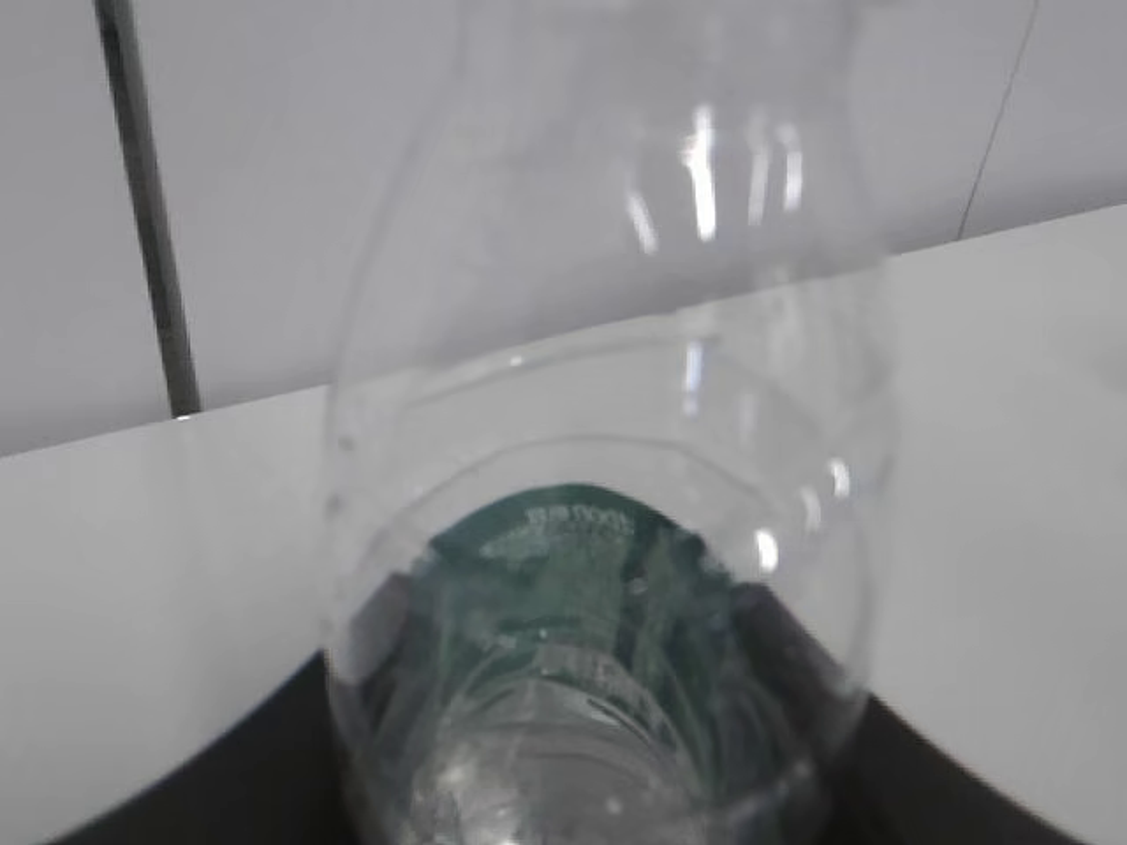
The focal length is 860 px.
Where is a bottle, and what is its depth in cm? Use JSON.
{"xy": [608, 131], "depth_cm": 32.5}
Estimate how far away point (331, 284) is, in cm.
29.7
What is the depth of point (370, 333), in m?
0.312
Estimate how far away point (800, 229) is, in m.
0.408
